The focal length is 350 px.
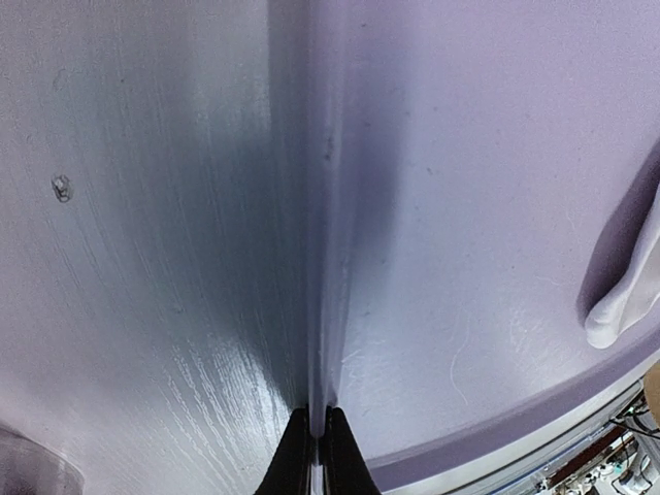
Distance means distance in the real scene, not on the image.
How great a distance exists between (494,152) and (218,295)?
0.190 feet

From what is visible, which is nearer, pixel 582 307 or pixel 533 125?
pixel 533 125

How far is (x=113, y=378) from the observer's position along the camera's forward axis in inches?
2.75

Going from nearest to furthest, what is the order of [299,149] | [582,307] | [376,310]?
[299,149] < [376,310] < [582,307]

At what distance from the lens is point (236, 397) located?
83 millimetres

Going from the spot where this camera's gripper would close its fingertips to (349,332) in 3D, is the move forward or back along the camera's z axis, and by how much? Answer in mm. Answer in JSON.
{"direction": "back", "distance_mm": 17}

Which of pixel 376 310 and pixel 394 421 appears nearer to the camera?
pixel 376 310

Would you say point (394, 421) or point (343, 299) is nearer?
point (343, 299)

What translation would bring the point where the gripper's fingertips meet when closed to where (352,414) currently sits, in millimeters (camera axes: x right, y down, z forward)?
(9, 2, 7)

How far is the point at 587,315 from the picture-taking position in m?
0.11

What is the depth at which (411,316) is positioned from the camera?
0.259 ft

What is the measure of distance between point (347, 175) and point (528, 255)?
2.15 inches

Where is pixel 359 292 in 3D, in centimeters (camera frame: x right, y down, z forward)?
(0.8, 1.0, 7.0)

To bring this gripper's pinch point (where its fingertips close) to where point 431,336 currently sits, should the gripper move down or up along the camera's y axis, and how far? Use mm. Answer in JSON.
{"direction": "up", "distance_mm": 27}

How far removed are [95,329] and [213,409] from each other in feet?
0.13

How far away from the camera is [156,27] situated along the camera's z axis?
36 millimetres

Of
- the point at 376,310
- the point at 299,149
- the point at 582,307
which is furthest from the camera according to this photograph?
the point at 582,307

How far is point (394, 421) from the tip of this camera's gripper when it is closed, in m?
0.03

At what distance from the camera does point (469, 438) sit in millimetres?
149

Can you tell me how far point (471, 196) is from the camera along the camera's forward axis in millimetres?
63

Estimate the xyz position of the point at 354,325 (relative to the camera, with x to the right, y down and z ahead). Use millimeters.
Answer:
(7, 18, 75)

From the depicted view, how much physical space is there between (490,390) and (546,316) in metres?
0.04

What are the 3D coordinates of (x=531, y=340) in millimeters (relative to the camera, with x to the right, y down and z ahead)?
(75, 35, 106)

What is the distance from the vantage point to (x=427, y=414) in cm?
11.6

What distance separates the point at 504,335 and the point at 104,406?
11.9 centimetres

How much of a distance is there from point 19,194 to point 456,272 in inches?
3.41

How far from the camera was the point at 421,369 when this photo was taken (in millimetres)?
94
